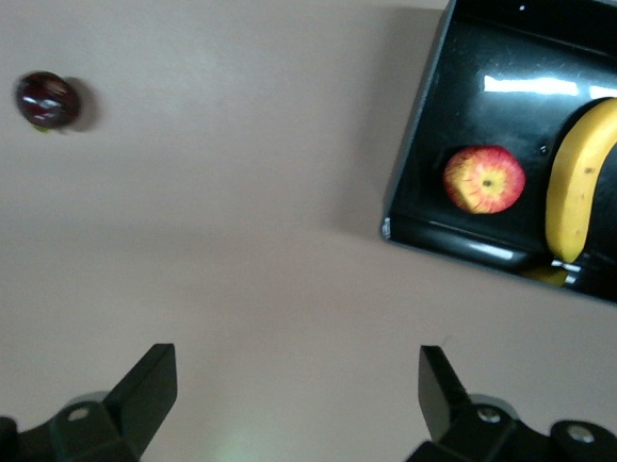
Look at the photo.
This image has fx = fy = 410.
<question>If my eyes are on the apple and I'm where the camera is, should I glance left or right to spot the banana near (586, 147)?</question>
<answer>right</answer>
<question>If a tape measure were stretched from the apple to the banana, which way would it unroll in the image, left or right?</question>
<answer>right</answer>
